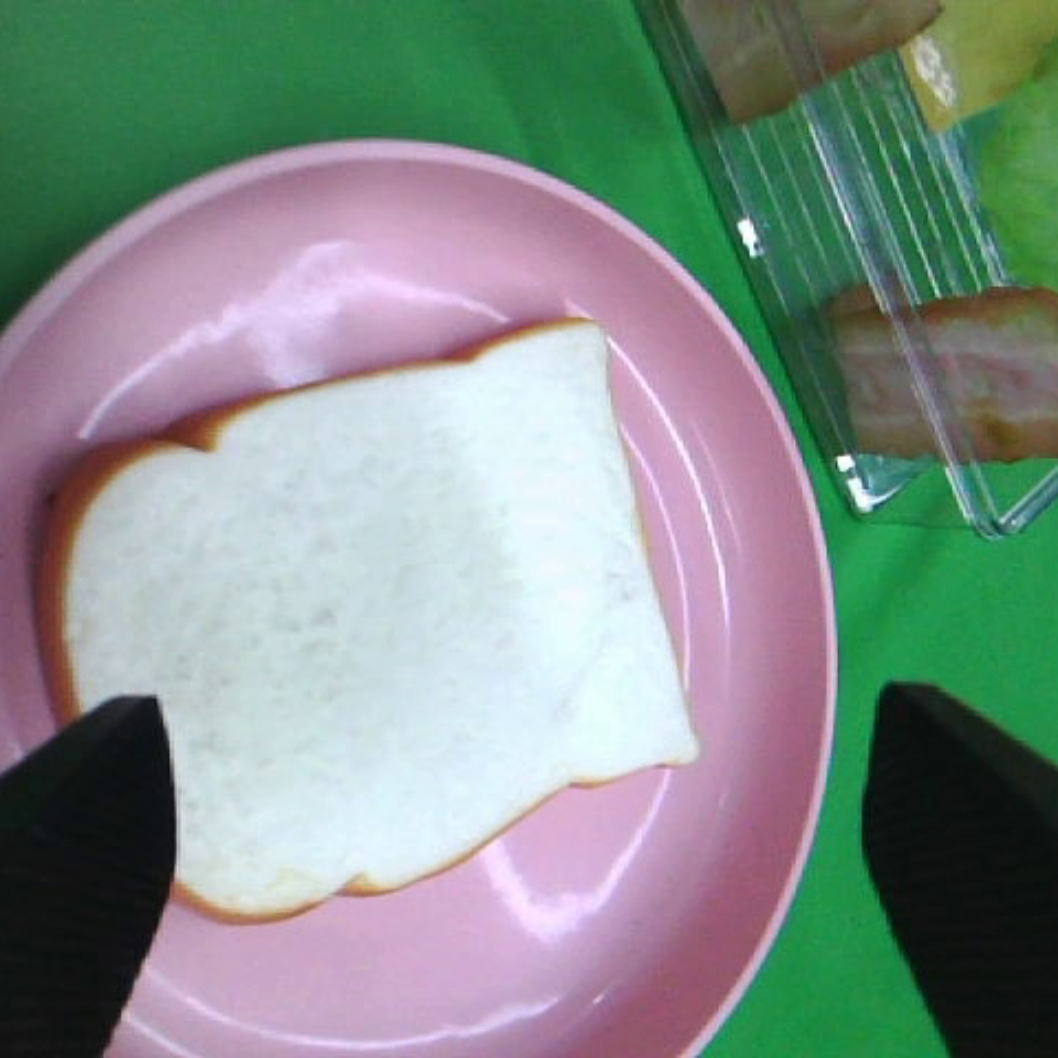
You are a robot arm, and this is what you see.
In normalised coordinates running from -1 at the left edge to +1 at the right edge, is the bacon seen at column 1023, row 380's horizontal coordinate negative or positive?
Positive.
Does dragging the bacon leftward take it away from the middle of the image?
No.
